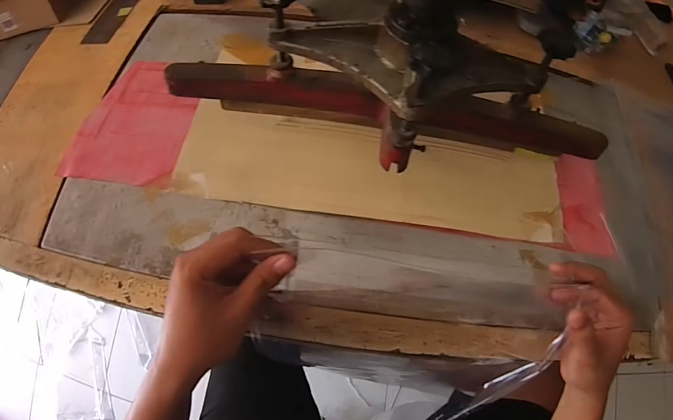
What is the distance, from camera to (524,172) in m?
0.452

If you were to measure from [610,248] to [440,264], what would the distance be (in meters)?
0.228

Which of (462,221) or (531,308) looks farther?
(462,221)

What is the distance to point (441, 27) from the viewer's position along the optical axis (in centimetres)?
28.5

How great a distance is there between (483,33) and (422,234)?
37.1 cm

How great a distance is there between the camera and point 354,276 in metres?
0.387

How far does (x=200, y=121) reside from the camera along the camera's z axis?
1.506 ft

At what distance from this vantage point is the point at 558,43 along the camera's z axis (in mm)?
286

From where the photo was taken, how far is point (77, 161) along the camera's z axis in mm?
425

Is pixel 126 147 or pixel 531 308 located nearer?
pixel 531 308

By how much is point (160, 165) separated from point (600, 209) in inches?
20.93

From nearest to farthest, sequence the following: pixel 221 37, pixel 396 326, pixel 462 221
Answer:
pixel 396 326 → pixel 462 221 → pixel 221 37

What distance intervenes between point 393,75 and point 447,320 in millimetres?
232

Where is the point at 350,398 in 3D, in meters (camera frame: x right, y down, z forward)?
(0.036, 0.568, 1.136)

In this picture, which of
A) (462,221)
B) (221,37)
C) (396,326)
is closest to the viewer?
(396,326)

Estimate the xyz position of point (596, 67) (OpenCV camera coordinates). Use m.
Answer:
(0.445, -0.252, 0.567)

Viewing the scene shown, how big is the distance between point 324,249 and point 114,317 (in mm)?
1106

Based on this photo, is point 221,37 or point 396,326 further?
point 221,37

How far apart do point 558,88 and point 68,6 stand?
0.869m

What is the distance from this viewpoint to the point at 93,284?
364 mm

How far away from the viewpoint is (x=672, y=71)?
60.5cm

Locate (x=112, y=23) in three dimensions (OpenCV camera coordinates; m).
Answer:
(-0.372, -0.304, 0.540)

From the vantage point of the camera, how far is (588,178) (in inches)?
17.85
